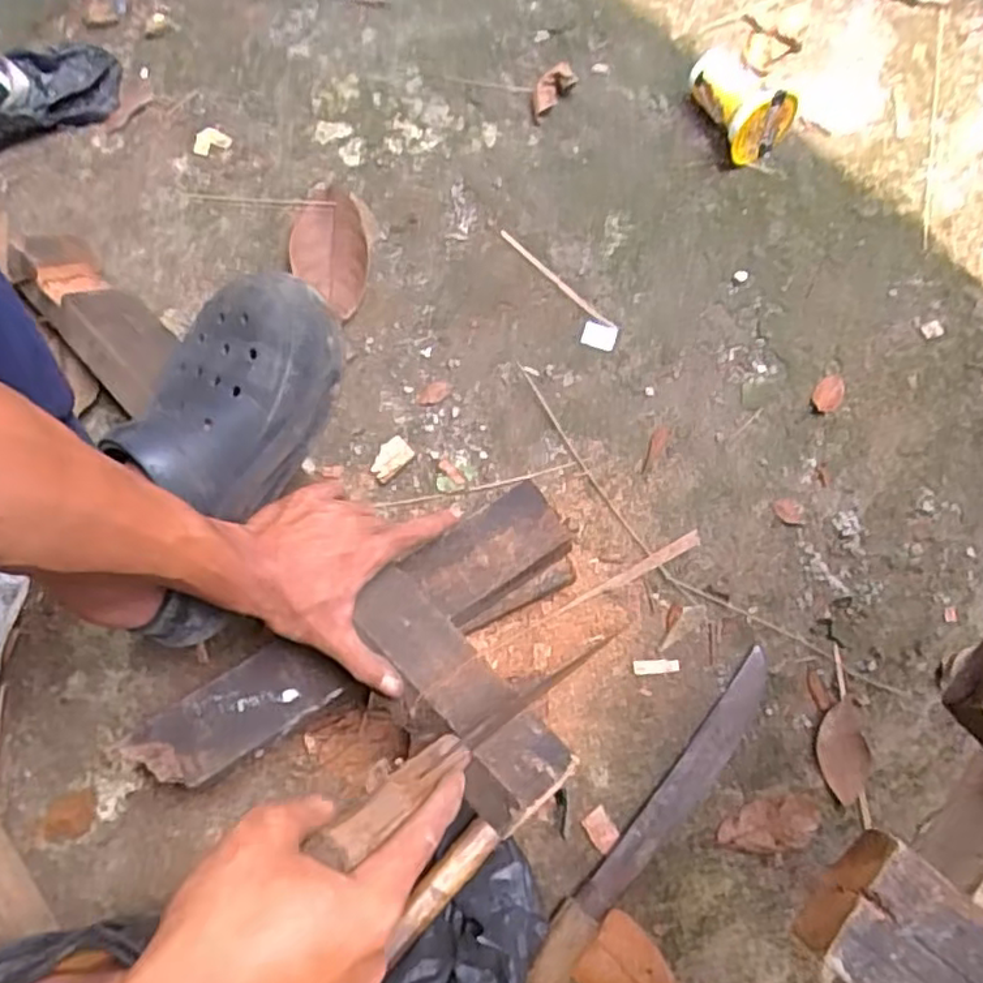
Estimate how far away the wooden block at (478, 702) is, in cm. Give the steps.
Edges: (358, 596), (543, 804)
Physical size ≈ 18.7 cm
Size in the image = √((543 − 358)² + (804 − 596)²) = 278 px
Focal length ≈ 780 px
Distance = focal length × physical size / size in the image = 780 × 18.7 / 278 = 52.5 cm
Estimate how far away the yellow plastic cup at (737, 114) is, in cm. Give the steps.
Edges: (690, 70), (785, 136)
Physical size ≈ 11.0 cm
Size in the image = √((785 − 690)² + (136 − 70)²) = 116 px
Distance = focal length × physical size / size in the image = 780 × 11.0 / 116 = 74.0 cm
